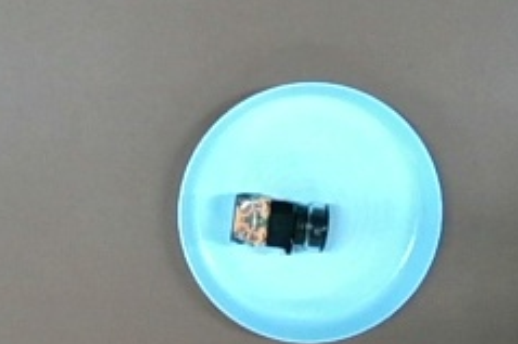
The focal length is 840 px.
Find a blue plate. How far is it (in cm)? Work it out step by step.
Position in the image: (358, 154)
Opposite edges: (178, 213), (441, 213)
Apparent size = 441 - 178 = 263 px
Physical size ≈ 18.6 cm
Depth = focal length * physical size / apparent size = 840 * 18.6 / 263 = 59.4 cm
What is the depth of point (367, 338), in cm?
62.2
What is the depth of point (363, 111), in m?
0.594
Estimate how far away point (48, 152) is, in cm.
61.1
